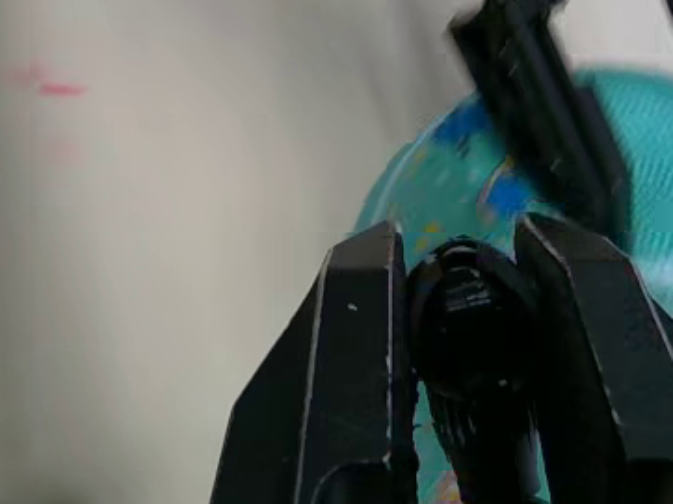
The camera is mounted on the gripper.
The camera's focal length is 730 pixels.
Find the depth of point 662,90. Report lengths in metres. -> Estimated at 0.189 metres.
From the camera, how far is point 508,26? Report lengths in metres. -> I'd say 0.170 metres.
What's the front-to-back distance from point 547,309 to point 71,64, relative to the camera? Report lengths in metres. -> Estimated 0.174 metres.
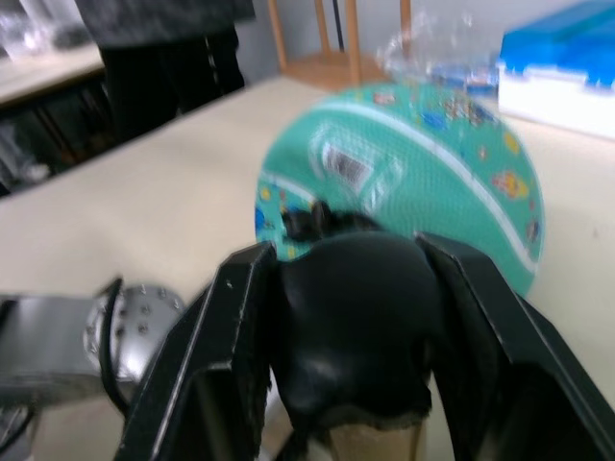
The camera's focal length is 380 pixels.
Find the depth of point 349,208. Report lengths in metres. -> Estimated at 0.187 metres.
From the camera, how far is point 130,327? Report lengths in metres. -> I'd say 0.211 metres.
